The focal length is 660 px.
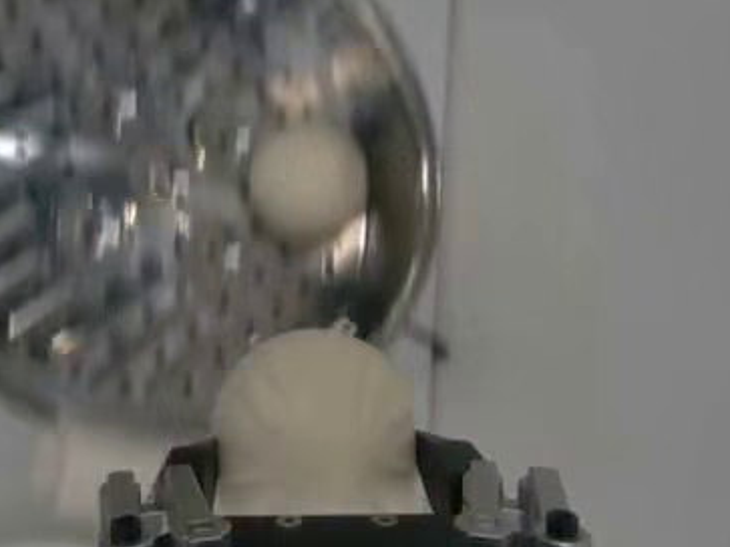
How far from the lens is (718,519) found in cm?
40.1

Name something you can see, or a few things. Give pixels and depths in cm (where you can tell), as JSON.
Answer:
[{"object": "resting bun", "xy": [310, 175], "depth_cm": 39.1}, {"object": "steamer", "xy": [47, 181]}]

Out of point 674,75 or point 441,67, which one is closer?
point 674,75

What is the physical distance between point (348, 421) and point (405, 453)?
24 mm

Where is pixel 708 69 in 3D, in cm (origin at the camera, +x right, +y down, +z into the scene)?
(23.3, -13.9, 48.6)

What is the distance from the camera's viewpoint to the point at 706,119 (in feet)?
1.568

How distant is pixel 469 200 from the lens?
0.667m

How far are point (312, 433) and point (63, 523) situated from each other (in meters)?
0.322

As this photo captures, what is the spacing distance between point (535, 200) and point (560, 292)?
0.092 m

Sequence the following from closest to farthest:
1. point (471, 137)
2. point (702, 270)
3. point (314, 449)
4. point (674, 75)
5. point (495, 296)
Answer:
1. point (314, 449)
2. point (702, 270)
3. point (674, 75)
4. point (495, 296)
5. point (471, 137)

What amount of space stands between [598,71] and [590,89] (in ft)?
0.050

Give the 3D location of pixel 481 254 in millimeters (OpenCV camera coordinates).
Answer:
(106, -17, 636)

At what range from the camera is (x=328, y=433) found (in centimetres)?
21.4

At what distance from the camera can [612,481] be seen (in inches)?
18.25

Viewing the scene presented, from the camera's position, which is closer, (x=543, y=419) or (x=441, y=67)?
(x=543, y=419)

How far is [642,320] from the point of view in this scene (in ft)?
1.572

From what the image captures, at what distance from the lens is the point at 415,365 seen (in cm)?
62.4

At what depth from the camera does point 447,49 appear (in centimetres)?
72.9
